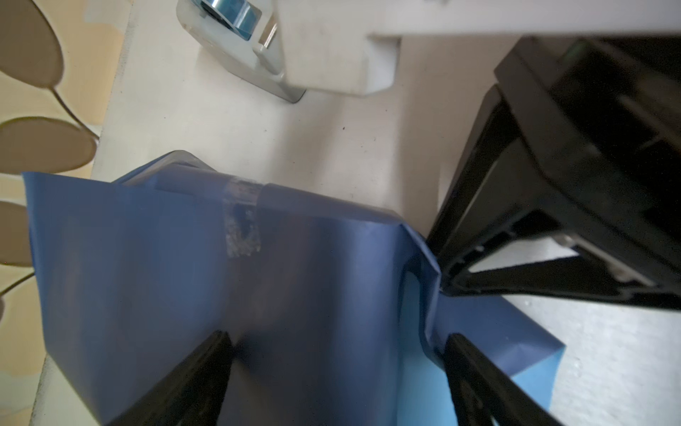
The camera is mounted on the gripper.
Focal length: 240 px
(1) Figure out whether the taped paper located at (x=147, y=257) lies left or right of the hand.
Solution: left
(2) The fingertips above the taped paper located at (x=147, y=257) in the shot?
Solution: no
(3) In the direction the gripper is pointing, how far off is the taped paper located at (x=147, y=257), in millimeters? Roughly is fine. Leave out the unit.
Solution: 32
